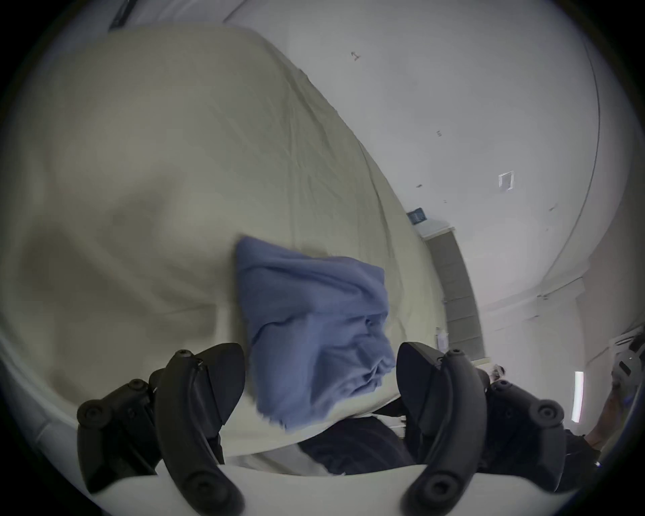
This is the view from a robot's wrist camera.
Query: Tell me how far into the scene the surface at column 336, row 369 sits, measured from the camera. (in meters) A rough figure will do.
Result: 0.16 m.
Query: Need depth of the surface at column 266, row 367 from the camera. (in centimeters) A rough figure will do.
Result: 13 cm.
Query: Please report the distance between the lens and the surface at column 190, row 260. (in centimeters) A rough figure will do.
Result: 14 cm.
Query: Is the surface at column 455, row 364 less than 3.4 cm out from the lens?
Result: No.
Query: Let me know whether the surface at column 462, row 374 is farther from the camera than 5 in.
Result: No.
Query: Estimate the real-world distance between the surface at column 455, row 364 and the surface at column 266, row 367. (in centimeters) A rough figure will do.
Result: 13 cm.
